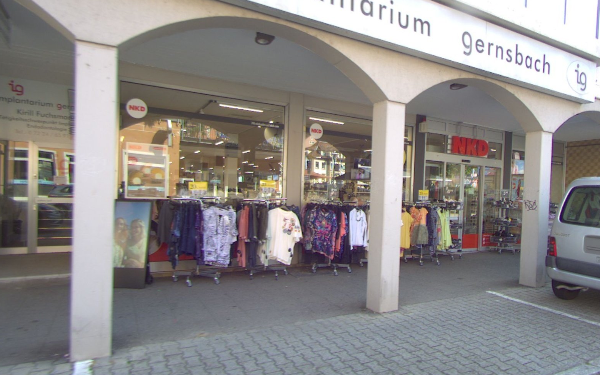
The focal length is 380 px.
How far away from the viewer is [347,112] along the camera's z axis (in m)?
8.14

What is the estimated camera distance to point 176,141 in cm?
1484

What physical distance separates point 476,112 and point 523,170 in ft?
9.11

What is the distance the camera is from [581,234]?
4941 millimetres

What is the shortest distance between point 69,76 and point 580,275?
6283mm

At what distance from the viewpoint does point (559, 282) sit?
205 inches

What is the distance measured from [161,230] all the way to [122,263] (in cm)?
69

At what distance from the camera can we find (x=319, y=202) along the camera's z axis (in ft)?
22.3

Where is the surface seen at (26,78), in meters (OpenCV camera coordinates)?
(-5.16, -1.97, 7.50)

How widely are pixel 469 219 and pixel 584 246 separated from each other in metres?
6.08

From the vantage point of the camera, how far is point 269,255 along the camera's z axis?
20.6 feet

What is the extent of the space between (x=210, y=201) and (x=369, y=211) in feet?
8.75

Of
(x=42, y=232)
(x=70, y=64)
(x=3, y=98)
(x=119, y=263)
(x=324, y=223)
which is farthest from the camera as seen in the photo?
(x=42, y=232)

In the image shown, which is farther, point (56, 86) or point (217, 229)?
point (56, 86)

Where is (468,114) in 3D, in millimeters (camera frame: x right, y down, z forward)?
(4028, -1682, 8939)

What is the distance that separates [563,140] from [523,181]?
7079 millimetres

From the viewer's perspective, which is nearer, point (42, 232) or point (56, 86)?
point (56, 86)

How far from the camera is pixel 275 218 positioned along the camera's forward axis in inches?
247

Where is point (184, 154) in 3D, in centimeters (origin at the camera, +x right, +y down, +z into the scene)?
(-616, -165, 2065)

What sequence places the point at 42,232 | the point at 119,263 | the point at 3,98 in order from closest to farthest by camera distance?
1. the point at 119,263
2. the point at 3,98
3. the point at 42,232

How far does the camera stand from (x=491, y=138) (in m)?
10.2

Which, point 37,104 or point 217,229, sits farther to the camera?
point 37,104

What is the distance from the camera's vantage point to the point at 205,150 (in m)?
17.6
